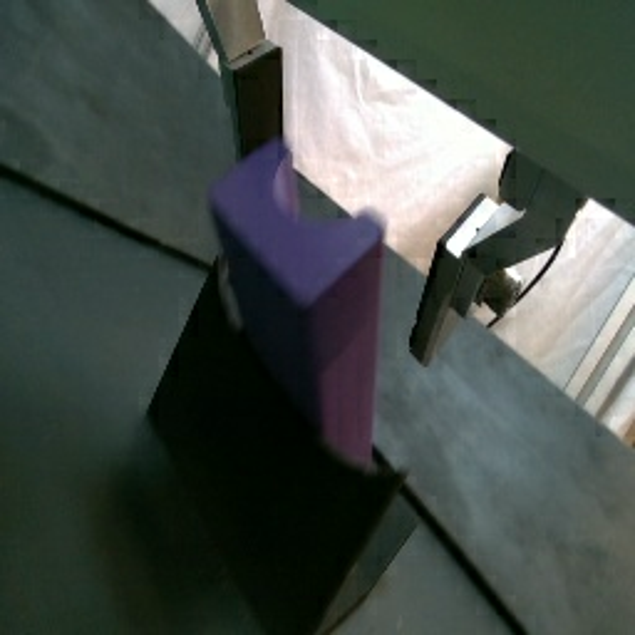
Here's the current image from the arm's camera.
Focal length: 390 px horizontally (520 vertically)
> What distance separates point (323,152) from the camera? Give it in centimetres. Number only.
72.0
> Give me the depth of point (214,477). Give it in centimetres. Number only.
17.8
> What depth does the camera see point (507,398) at? Give it in centimetres. Number only.
40.7
